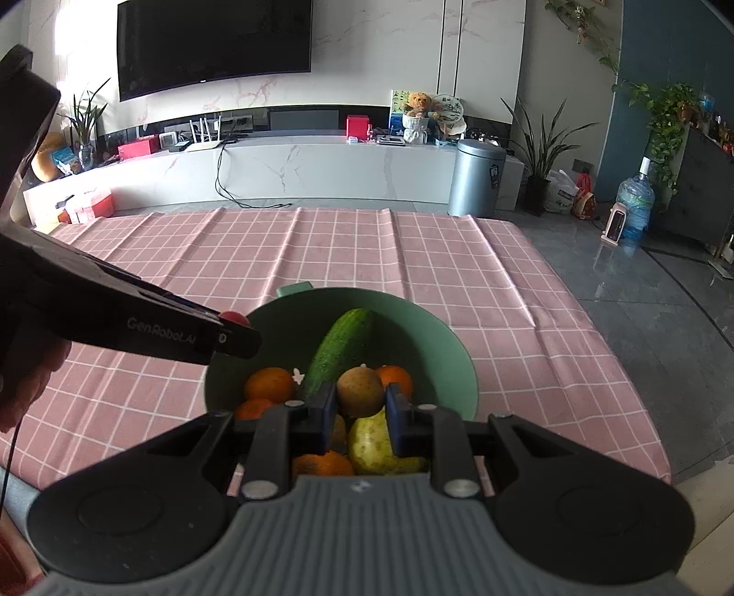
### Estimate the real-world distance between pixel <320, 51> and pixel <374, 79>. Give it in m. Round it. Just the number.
0.3

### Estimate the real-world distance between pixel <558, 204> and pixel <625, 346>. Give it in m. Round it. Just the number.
1.2

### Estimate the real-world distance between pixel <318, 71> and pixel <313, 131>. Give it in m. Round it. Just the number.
0.4

